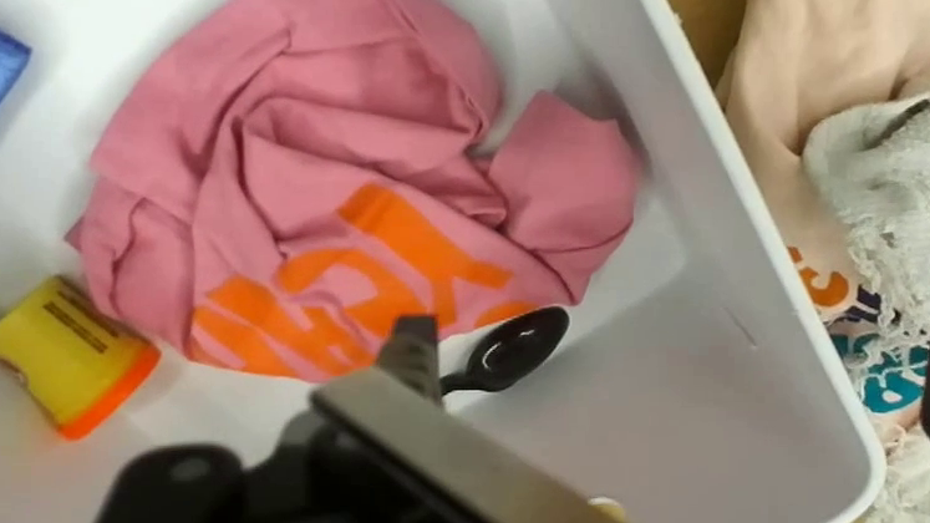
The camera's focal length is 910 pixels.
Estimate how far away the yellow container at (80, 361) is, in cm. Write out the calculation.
Real size: about 5.6 cm
Opposite edges: (25, 299), (121, 403)
Apparent size = sqrt((121 - 25)^2 + (403 - 299)^2) = 142 px
Distance from the camera = focal length * real size / apparent size = 910 * 5.6 / 142 = 35.9 cm
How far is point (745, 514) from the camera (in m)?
0.340
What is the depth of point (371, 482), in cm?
10.5
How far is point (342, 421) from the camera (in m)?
0.113
